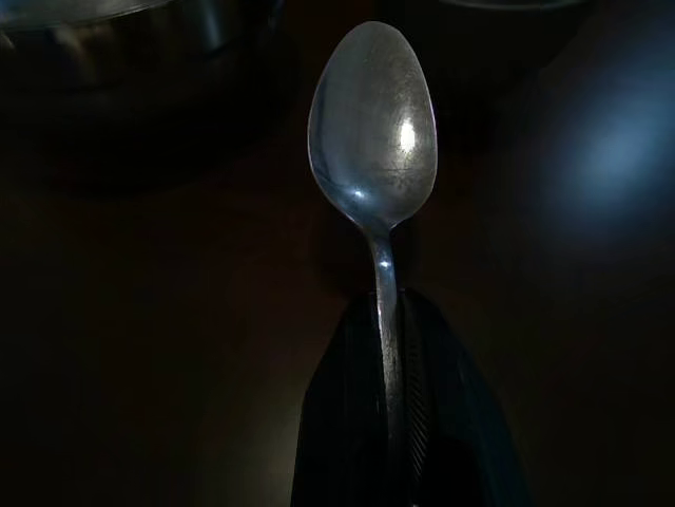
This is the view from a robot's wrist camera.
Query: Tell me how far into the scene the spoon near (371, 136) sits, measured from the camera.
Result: ~12.0 cm
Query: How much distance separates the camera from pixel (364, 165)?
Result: ~11.9 cm
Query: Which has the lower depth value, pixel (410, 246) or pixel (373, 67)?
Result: Pixel (373, 67)
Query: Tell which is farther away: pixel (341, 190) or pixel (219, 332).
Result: Pixel (219, 332)
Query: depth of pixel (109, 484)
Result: ~11.2 cm
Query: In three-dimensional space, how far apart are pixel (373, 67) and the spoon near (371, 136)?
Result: ~2.0 cm
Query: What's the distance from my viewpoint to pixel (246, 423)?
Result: ~12.4 cm
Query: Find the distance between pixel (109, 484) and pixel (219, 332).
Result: ~4.9 cm
